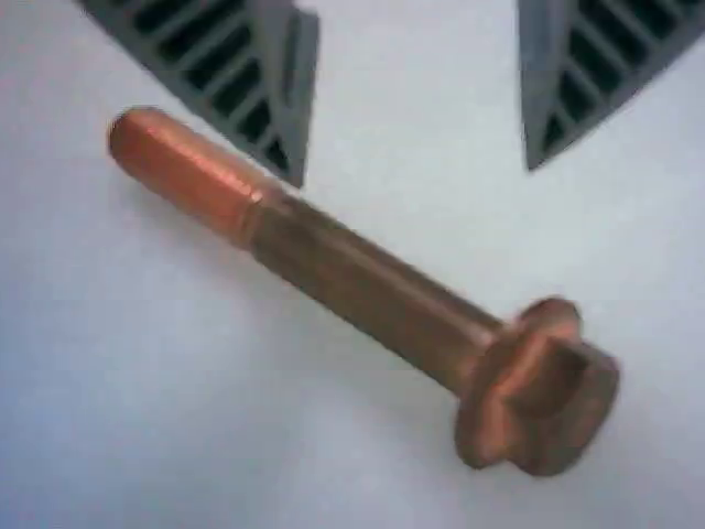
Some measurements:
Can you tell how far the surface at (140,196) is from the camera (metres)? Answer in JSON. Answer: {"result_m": 0.154}
